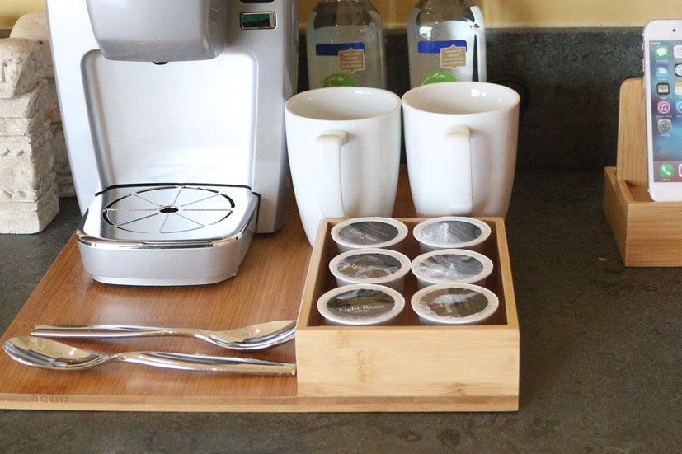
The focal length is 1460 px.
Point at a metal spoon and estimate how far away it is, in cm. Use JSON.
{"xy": [92, 358], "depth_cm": 86.8}
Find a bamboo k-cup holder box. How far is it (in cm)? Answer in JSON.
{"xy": [411, 344], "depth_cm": 81.5}
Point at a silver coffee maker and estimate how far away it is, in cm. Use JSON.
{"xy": [175, 49], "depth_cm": 90.0}
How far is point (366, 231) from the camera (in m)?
0.93
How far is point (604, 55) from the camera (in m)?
1.10
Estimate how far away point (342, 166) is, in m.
0.94
